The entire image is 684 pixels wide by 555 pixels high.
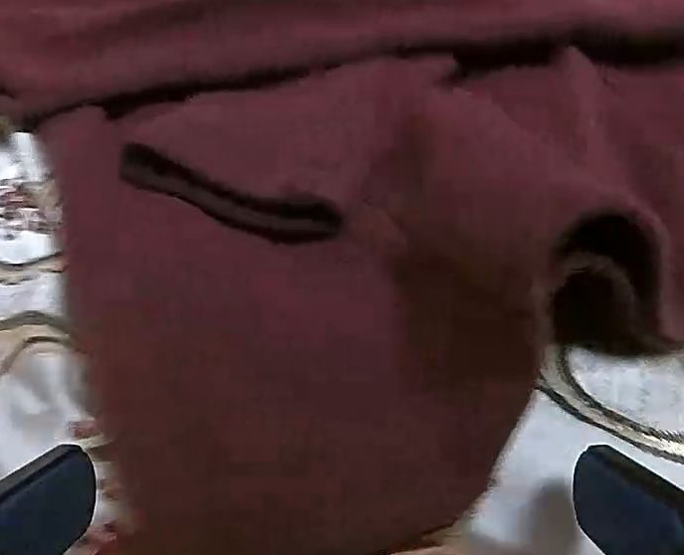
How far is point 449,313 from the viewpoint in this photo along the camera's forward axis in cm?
18.7

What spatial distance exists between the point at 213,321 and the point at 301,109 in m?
0.091

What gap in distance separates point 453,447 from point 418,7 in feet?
0.564

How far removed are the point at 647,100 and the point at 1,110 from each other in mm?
252

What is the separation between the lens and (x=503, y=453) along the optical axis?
16.6cm

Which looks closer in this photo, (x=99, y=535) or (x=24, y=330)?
(x=99, y=535)

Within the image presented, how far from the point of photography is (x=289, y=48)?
0.268 m

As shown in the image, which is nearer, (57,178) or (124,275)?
(124,275)

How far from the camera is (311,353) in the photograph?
0.621ft

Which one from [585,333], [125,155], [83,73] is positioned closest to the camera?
[585,333]

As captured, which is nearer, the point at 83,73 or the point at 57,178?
the point at 57,178

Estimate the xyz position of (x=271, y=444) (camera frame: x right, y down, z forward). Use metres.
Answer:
(-0.016, 0.039, 0.172)

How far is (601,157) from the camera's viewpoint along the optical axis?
8.64 inches

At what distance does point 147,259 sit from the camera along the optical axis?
217 mm

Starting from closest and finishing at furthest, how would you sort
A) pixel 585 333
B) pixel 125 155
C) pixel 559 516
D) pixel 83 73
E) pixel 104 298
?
pixel 559 516, pixel 585 333, pixel 104 298, pixel 125 155, pixel 83 73

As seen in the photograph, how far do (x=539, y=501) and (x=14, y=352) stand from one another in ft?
0.534

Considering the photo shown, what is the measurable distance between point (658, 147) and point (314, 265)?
115mm

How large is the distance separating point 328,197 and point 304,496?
0.097m

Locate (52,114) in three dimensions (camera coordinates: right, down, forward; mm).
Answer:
(-115, -65, 278)

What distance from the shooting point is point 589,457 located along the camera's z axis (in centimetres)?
13.2

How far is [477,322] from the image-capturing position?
18.1cm

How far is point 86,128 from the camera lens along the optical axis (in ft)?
0.870

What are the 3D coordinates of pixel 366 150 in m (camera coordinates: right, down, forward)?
(0.008, -0.041, 0.237)
